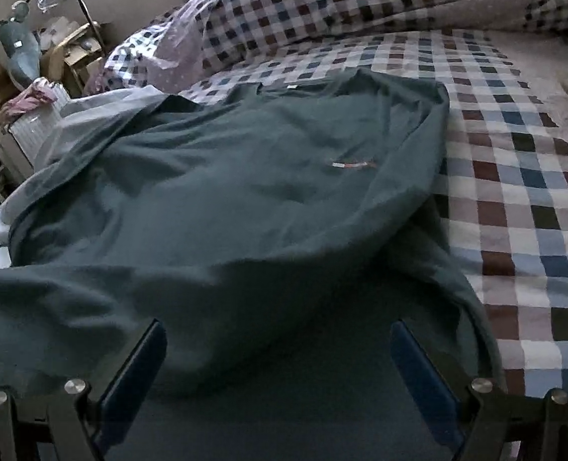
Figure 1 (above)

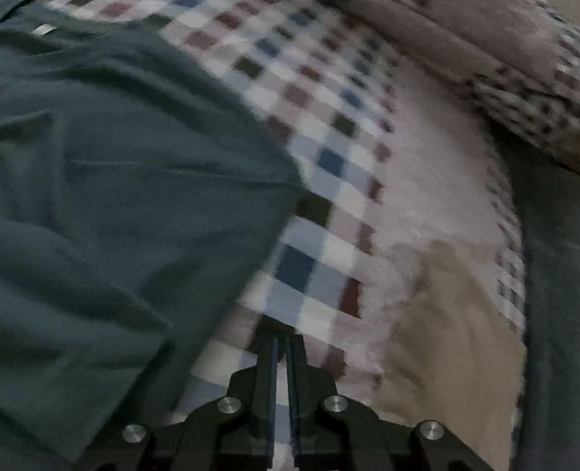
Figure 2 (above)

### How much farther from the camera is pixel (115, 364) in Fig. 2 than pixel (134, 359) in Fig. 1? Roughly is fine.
4 cm

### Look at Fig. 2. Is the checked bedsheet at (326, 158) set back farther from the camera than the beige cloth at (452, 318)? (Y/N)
Y

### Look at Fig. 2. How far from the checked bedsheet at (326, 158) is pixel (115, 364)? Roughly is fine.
20 cm

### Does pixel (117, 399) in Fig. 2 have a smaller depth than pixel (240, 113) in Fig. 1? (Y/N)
Y

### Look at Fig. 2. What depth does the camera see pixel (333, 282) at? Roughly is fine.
20 cm

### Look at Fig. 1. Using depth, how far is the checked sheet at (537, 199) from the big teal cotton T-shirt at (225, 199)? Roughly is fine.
28 cm

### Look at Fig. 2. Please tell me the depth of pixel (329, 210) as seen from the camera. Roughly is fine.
22 cm

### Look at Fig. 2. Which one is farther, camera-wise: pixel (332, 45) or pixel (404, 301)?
pixel (332, 45)

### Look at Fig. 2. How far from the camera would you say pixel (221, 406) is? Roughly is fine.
7 cm

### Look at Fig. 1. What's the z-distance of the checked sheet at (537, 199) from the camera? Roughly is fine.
19 cm

